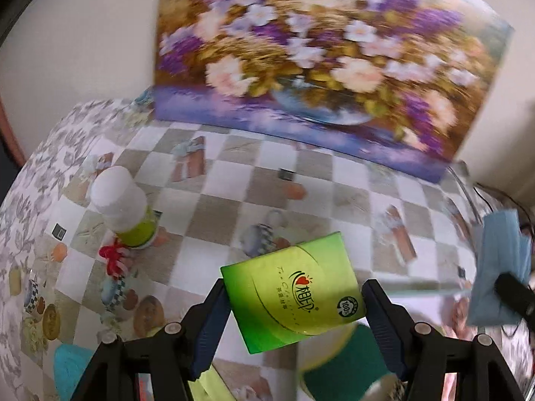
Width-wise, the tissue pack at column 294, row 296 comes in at 6.2cm.
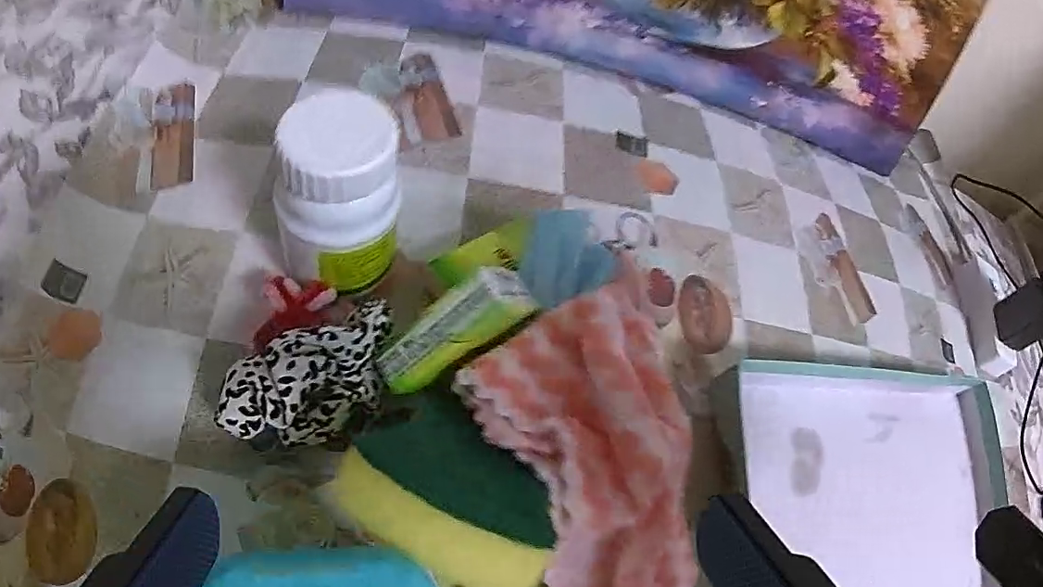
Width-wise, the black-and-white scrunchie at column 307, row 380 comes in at 4.9cm.
